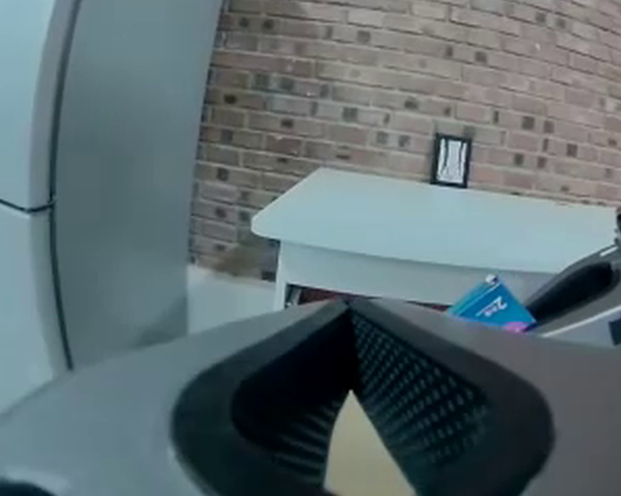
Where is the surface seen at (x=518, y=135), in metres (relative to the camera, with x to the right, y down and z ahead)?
(0.626, -0.304, 0.776)

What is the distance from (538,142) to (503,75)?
23.7 centimetres

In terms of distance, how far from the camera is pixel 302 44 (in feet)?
2.497

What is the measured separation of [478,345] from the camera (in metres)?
0.075

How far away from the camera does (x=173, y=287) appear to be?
90.4 centimetres

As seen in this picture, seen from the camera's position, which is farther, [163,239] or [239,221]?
[239,221]

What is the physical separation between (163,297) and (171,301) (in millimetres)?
62

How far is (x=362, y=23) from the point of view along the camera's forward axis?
718mm

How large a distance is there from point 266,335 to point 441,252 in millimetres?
273

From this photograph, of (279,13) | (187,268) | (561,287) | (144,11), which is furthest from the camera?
(187,268)

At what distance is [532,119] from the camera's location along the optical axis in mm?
752

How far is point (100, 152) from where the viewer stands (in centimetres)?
48.1

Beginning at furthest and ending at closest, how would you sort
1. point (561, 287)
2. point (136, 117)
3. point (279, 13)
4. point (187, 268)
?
point (187, 268) → point (279, 13) → point (136, 117) → point (561, 287)

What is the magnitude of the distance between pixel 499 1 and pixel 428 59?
312mm

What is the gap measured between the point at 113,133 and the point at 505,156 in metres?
0.999

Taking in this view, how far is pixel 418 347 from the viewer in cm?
7.9

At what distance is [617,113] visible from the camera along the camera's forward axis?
0.697 m

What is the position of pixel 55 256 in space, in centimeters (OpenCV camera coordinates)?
(-40.3, 3.8, 44.3)

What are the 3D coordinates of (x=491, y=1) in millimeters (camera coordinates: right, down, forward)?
(544, -702, 637)

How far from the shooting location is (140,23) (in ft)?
1.451

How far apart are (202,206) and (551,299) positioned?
0.934 m

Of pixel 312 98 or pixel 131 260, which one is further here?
pixel 312 98
